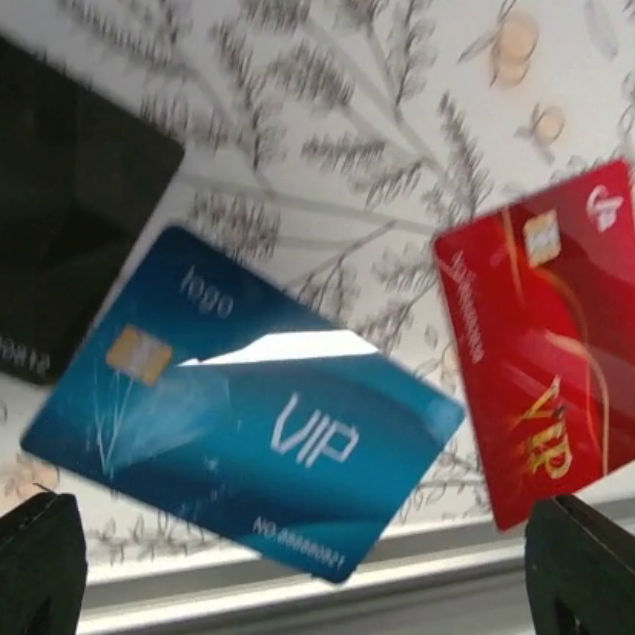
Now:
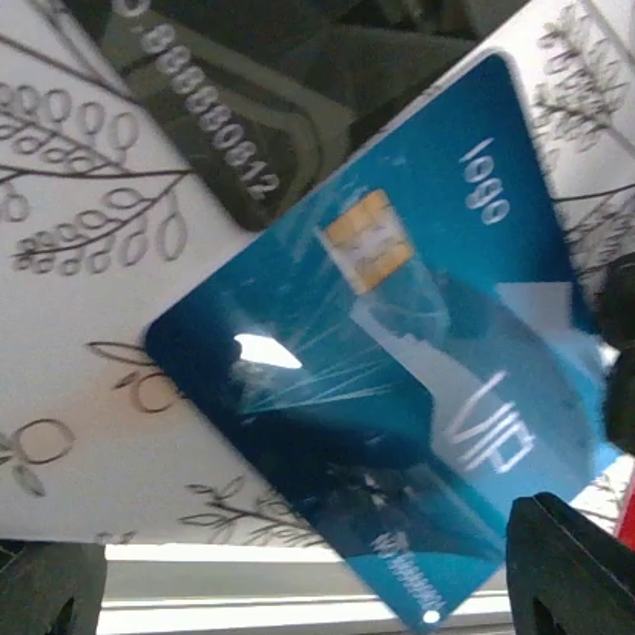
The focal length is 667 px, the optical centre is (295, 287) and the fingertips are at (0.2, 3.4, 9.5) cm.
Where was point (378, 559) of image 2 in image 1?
[267, 537]
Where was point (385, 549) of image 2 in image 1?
[266, 528]
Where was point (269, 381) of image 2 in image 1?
[114, 449]
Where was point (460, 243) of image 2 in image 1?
[208, 332]
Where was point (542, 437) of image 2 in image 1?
[363, 427]
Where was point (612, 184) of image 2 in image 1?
[309, 269]
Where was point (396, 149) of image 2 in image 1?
[128, 301]
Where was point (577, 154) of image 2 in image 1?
[265, 262]
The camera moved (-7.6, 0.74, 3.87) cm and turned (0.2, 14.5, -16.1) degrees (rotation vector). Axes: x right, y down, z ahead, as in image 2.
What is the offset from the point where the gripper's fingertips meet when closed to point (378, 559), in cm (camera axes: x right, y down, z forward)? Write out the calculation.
Match in image 1: (267, 537)
Lens distortion: small
Without the rotation = (267, 537) rotated by (-0.2, -14.5, 16.1) degrees = (20, 511)
Shift in x = 20 - 378 = -358 px
Pixels from centre = 20 - 295 = -275 px
Depth = (focal length * move right - pixels from centre * move ahead) / shift = (667 * (-7.6) - (-275) * 3.87) / (-358) = (-5069.2 - (-1064.25)) / (-358) = -4004.95 / (-358) = 11.2 cm
Right of the camera = (x - centre x) * depth / focal length = (378 - 295) * 11.2 / 667 = 1.4 cm
Down from the camera = (y - centre y) * depth / focal length = (559 - 287) * 11.2 / 667 = 4.6 cm
From the fingertips = (right, down, depth) - fingertips = (1.4, 4.6, 11.2) - (0.2, 3.4, 9.5) = (1.2, 1.2, 1.7) cm
Between the fingers? maybe
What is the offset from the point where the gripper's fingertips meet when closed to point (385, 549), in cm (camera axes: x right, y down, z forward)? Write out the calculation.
Match in image 1: (266, 528)
Lens distortion: small
Without the rotation = (266, 528) rotated by (-0.2, -14.5, 16.1) degrees = (22, 502)
Shift in x = 22 - 385 = -363 px
Pixels from centre = 22 - 295 = -273 px
Depth = (focal length * move right - pixels from centre * move ahead) / shift = (667 * (-7.6) - (-273) * 3.87) / (-363) = (-5069.2 - (-1056.51)) / (-363) = -4012.69 / (-363) = 11.1 cm
Right of the camera = (x - centre x) * depth / focal length = (385 - 295) * 11.1 / 667 = 1.5 cm
Down from the camera = (y - centre y) * depth / focal length = (549 - 287) * 11.1 / 667 = 4.4 cm
From the fingertips = (right, down, depth) - fingertips = (1.5, 4.4, 11.1) - (0.2, 3.4, 9.5) = (1.3, 1.0, 1.6) cm
Between the fingers? maybe
